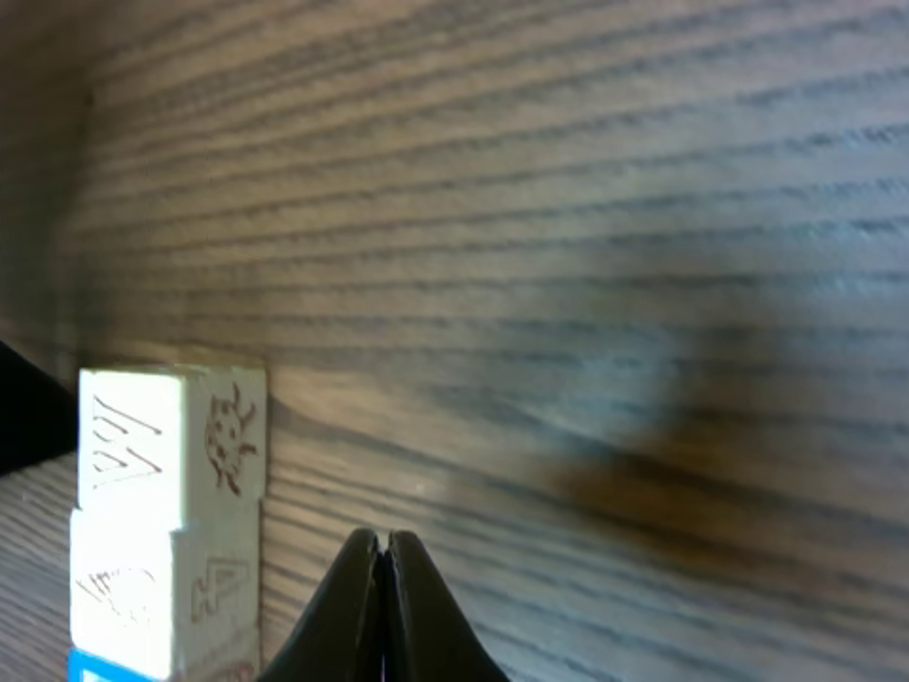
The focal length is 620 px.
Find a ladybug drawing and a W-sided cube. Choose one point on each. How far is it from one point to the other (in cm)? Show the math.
Ladybug drawing: at (228, 419), depth: about 13.1 cm
W-sided cube: at (173, 453), depth: about 11.8 cm
Difference in the image plane: about 0.9 cm
Depth difference = 13.1 - 11.8 = 1.3 cm
Straight-line distance = sqrt(difference in the image plane^2 + depth difference^2) = sqrt(0.9^2 + 1.3^2) = 1.6 cm
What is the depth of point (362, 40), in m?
0.133
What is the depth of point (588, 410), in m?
0.112
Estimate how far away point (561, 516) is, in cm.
11.4
